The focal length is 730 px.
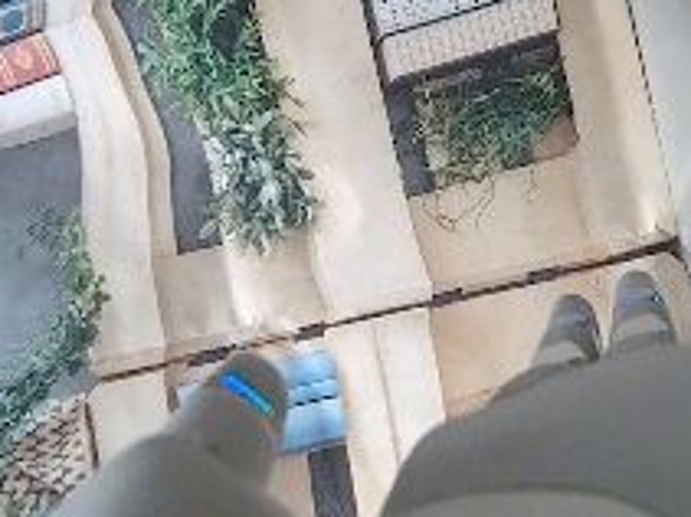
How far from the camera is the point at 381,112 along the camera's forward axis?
51.3 centimetres

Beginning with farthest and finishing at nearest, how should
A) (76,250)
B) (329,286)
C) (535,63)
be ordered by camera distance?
(76,250) > (329,286) > (535,63)

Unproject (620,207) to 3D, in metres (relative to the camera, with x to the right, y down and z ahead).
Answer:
(0.187, -0.031, 0.469)

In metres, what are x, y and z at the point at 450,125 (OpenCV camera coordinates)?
(0.074, -0.085, 0.499)

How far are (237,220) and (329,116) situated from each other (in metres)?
0.111

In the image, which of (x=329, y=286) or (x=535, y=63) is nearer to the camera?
(x=535, y=63)

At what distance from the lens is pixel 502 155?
0.490 metres

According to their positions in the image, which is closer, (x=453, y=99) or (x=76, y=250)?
(x=453, y=99)

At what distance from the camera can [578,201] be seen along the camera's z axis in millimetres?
478

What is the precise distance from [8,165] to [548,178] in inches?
17.23

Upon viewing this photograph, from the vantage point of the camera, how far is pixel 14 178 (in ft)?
2.135

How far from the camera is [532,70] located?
1.555ft

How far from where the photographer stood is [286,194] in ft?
1.833

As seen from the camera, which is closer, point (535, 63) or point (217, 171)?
point (535, 63)

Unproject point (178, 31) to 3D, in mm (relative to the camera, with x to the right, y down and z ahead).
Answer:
(-118, -157, 563)

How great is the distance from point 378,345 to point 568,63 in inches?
9.12

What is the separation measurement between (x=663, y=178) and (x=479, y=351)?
16.8 cm

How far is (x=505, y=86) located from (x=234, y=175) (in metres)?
0.219

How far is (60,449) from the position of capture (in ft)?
2.007

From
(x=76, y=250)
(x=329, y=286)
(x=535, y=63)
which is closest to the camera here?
(x=535, y=63)

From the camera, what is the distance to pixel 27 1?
0.632m

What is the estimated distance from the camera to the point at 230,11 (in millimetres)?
541

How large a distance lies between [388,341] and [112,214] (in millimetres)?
235
